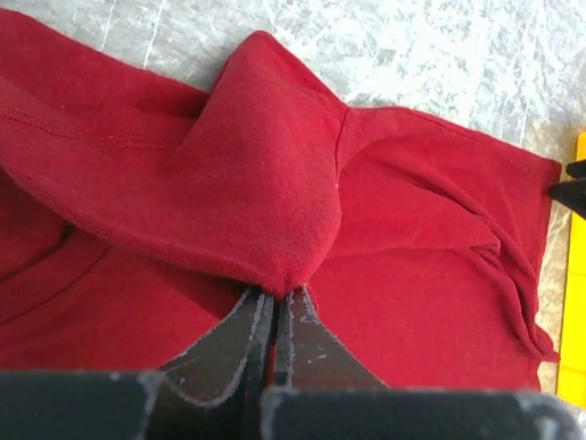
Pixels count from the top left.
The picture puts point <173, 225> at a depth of 7.0 in.
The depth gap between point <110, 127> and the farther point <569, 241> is 15.7 in.
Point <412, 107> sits 16.1 in from the camera.
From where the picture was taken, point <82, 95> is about 9.3 in away.
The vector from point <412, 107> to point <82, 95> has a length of 10.2 in.
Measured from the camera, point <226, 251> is 6.0 in away.
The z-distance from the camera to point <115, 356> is 10.3 in.
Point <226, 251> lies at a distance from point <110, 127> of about 4.8 in.
